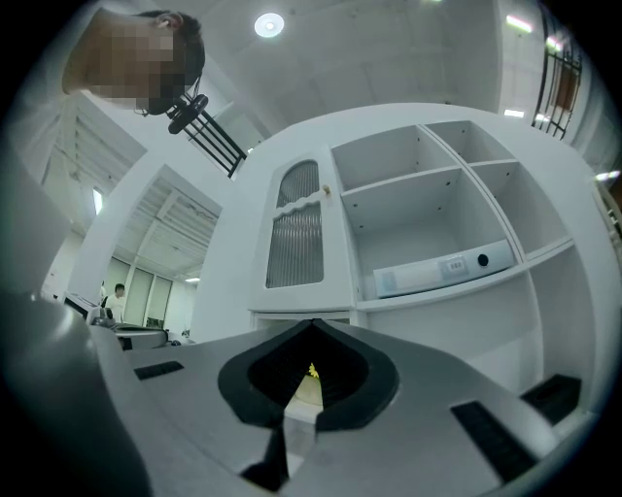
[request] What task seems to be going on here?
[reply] You seem to be handling a small item in front of a white shelving cabinet, perhaps to put it away.
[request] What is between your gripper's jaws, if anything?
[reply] A pale, flat item with a yellow tip
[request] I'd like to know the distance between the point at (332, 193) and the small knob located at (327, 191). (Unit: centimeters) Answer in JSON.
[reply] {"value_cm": 1.9}
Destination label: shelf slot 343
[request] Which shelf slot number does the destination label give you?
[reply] The label gives shelf slot 343.
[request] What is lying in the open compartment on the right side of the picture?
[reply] It is a pale ring binder or file box with a dark round hole near one end.
